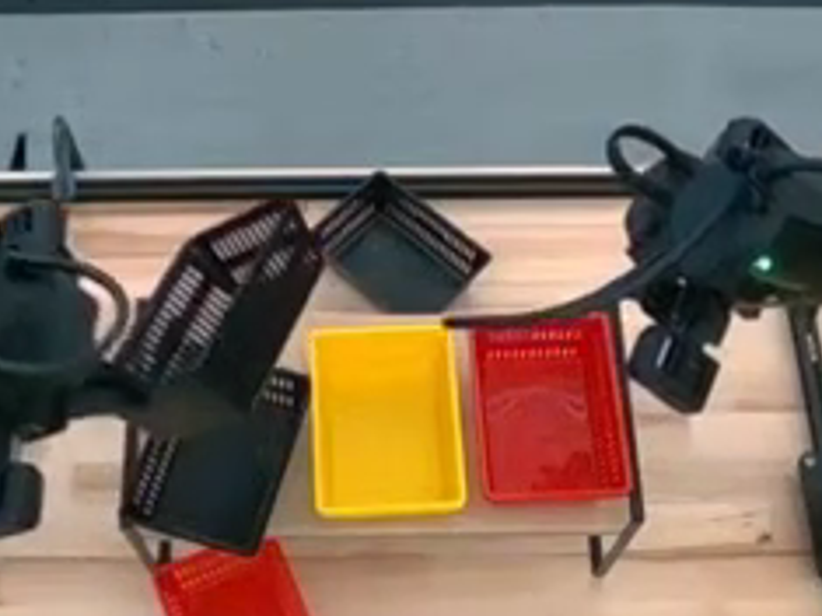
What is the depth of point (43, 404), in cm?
58.5
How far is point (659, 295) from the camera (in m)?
0.671
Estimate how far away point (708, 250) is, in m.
0.541
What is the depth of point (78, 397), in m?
0.604
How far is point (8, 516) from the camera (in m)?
0.550
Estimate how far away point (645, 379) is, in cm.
63.4
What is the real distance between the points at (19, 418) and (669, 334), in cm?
36.1
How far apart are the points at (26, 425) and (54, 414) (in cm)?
1.8
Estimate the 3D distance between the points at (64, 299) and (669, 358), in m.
0.334
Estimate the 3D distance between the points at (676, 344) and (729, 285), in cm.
4.5
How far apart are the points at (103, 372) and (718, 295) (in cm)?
35.6
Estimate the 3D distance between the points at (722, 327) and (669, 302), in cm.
3.6
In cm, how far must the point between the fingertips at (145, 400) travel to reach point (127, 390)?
1.6
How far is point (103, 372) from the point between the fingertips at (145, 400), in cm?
4.0
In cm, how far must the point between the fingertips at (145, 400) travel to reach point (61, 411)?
7.6
